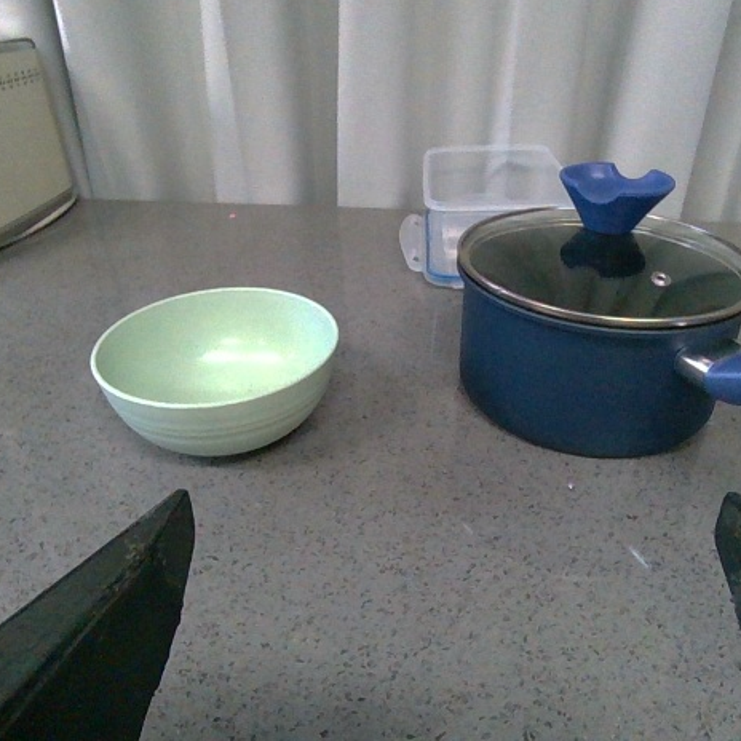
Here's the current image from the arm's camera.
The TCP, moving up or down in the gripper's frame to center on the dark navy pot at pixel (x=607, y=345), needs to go 7.6 centimetres down.
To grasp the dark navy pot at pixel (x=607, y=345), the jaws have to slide right.
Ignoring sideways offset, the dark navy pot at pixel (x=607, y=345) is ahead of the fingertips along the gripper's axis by 19.5 centimetres.
